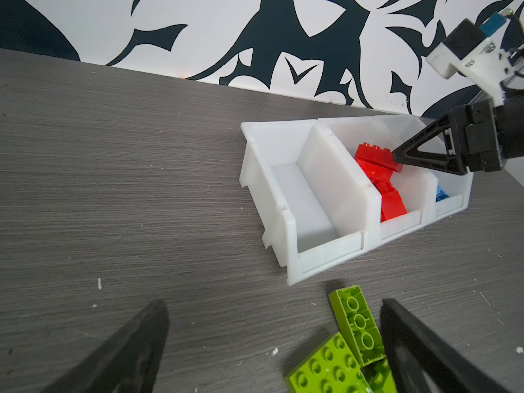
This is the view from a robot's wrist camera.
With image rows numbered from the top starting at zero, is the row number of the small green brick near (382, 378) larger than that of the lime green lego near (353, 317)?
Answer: Yes
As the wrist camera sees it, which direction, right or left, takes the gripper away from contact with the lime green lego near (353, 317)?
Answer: Left
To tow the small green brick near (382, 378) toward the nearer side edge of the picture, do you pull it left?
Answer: No
